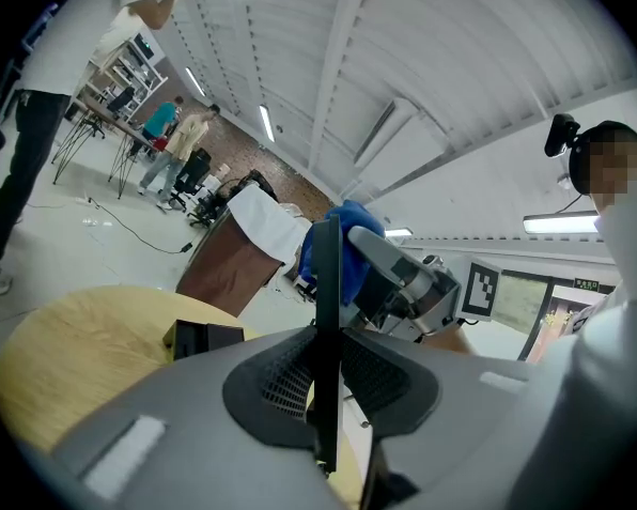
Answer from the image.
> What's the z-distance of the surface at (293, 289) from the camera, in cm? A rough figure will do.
Around 366 centimetres.
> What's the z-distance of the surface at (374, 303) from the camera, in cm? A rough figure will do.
Around 21 centimetres.
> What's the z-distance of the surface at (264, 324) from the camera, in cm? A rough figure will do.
Around 203 centimetres.
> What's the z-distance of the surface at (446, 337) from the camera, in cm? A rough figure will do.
Around 15 centimetres.
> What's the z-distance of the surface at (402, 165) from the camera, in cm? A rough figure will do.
Around 183 centimetres.
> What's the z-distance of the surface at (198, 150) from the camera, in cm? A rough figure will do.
Around 217 centimetres.
